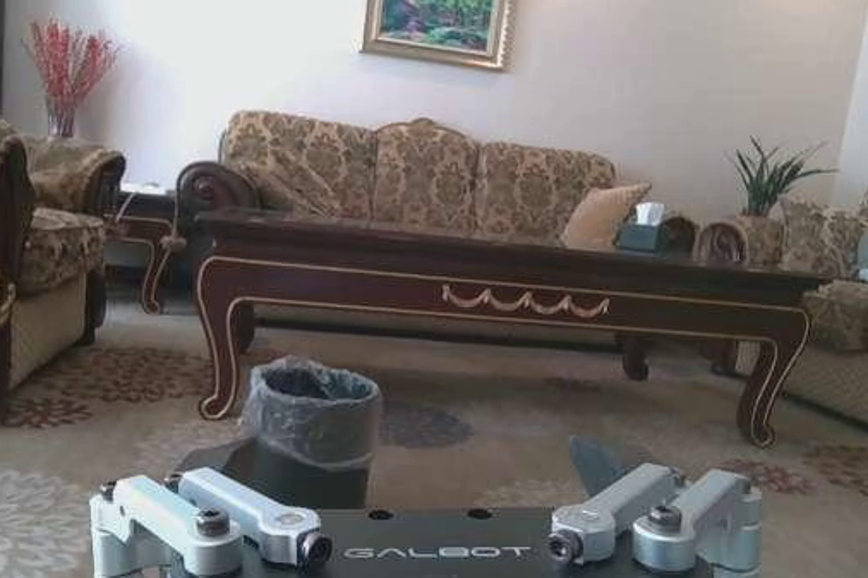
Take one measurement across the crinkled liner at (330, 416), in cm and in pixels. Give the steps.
Real size ≈ 22.1 cm
Edge pixels: (249, 397), (376, 428)
Size in the image = sqrt((376 - 249)^2 + (428 - 397)^2) = 131 px
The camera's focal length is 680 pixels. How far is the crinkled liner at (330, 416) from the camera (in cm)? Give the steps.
Distance = focal length * real size / size in the image = 680 * 22.1 / 131 = 114.7 cm
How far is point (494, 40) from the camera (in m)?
3.746
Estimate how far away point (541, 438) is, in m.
1.830
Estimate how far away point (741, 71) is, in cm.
396.3
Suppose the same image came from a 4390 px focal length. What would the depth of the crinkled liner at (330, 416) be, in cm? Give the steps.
Distance = focal length * real size / size in the image = 4390 * 22.1 / 131 = 740.6 cm
